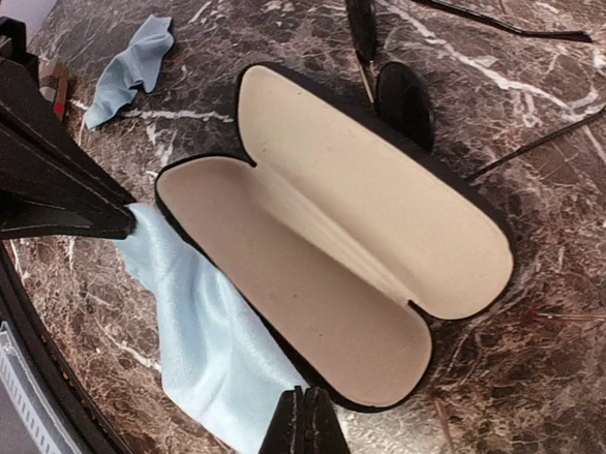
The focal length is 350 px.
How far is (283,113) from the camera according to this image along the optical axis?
16.6cm

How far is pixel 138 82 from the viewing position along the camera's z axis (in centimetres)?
24.5

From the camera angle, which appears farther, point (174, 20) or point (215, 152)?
point (174, 20)

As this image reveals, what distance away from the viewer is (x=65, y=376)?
241 millimetres

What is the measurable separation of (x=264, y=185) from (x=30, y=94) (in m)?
0.124

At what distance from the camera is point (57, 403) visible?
0.239 meters

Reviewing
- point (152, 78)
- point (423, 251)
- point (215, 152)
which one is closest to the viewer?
point (423, 251)

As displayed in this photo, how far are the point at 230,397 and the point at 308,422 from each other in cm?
4.7

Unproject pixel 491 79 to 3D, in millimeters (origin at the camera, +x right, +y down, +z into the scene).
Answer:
(104, -81, 164)

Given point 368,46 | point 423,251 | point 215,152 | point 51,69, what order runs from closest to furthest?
1. point 423,251
2. point 368,46
3. point 215,152
4. point 51,69

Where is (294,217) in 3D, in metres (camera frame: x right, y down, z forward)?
(-0.004, -0.005, 0.179)

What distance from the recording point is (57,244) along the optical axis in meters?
0.266

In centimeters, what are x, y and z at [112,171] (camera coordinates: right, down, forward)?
(-15.2, -4.4, 25.2)

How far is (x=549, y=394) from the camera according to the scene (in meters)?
0.128

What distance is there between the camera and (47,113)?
101mm

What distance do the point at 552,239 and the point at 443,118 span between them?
0.274 ft

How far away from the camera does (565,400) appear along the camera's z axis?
124 mm

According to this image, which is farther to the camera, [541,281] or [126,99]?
[126,99]

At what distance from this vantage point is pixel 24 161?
90mm

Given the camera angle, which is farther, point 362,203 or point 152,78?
point 152,78

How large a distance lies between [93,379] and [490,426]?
0.879 ft

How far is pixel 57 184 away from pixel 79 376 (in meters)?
0.213

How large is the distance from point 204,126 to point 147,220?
11.9cm
